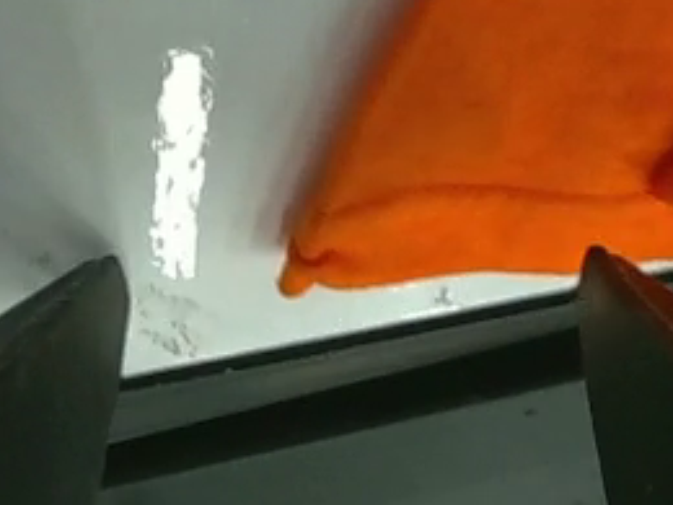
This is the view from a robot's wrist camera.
How far away from the viewer does the surface at column 296, row 104 sit?
It's 0.14m away.
How far away from the viewer does the surface at column 81, row 356 sit?
It's 0.13m away.
How far away from the viewer does the surface at column 575, row 3 sit?
It's 0.14m away.
